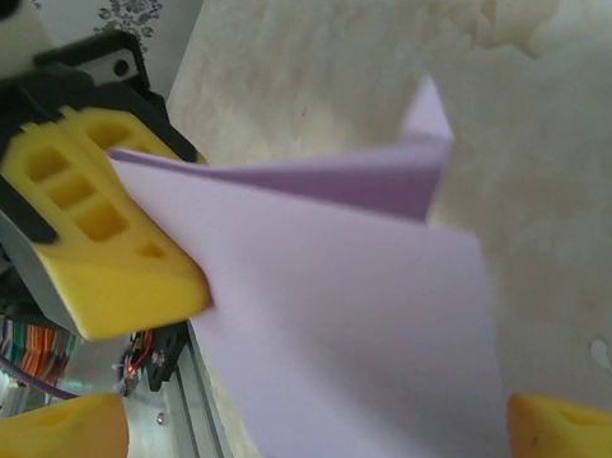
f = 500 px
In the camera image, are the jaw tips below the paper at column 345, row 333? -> Yes.
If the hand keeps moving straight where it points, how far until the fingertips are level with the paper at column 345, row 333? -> 0.3 in forward.
